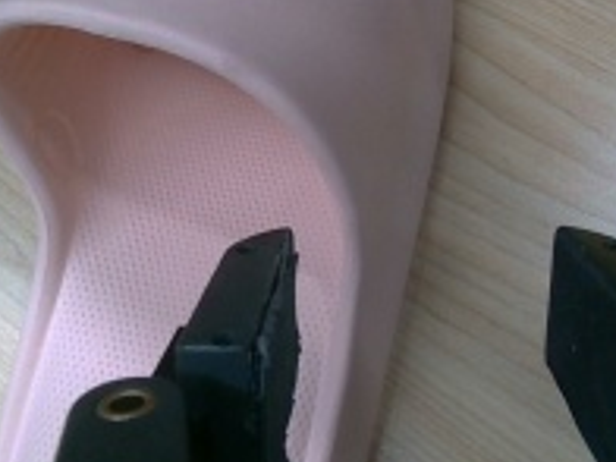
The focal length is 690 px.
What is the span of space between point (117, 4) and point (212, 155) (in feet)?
0.193

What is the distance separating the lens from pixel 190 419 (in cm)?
7.6

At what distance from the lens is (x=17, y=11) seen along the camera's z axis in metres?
0.130

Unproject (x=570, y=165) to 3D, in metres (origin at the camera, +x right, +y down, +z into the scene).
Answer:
(0.074, -0.019, 0.188)

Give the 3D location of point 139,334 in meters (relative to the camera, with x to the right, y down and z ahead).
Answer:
(-0.040, 0.025, 0.168)

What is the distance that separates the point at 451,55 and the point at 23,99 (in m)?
0.118

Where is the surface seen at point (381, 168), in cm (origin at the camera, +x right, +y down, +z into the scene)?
(1.7, -1.4, 15.1)

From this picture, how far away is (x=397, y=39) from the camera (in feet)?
0.520

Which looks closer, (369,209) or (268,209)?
(369,209)

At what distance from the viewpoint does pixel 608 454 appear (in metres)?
0.082

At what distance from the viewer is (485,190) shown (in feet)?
0.625

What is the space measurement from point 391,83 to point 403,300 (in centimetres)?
6.2

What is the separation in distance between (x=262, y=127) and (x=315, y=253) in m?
0.038

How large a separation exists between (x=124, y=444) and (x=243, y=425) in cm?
1.4

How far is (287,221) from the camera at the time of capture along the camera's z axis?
171 mm

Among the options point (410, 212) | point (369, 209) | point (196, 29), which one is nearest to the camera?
point (196, 29)

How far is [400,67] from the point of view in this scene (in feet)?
0.522

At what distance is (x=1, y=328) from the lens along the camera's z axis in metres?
0.207

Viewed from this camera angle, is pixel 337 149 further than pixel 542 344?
No

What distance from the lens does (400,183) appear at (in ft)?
0.532

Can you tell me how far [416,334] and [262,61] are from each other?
3.59 inches

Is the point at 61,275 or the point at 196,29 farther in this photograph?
the point at 61,275

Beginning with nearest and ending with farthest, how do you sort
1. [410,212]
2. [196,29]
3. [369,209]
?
[196,29], [369,209], [410,212]
